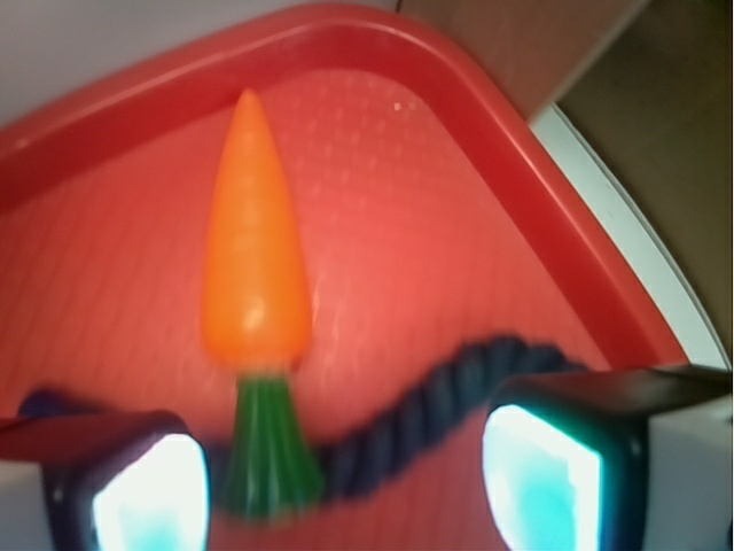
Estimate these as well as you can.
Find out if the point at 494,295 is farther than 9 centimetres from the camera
Yes
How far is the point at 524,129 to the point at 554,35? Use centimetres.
3.0 centimetres
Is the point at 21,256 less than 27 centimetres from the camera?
Yes
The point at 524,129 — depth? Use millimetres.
129 millimetres
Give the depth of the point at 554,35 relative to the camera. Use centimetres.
10.9 centimetres
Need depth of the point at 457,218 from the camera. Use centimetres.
13.7 centimetres
